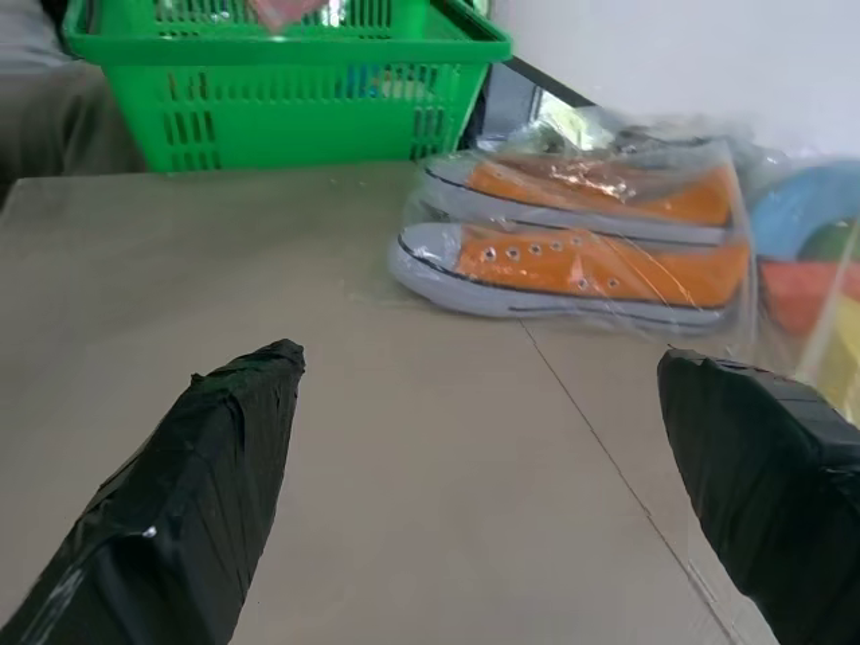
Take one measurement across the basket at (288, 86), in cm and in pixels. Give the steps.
Physical span ≈ 32.8 cm
Endpoints: (112, 86), (479, 86)
Apparent span = 479 − 112 = 367 px
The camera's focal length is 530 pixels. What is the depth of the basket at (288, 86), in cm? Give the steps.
Distance = focal length × physical span / apparent span = 530 × 32.8 / 367 = 47.4 cm
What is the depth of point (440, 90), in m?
0.525
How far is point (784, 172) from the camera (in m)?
0.448
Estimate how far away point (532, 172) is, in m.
0.436
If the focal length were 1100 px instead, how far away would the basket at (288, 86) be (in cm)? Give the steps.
Distance = focal length × physical span / apparent span = 1100 × 32.8 / 367 = 98.3 cm
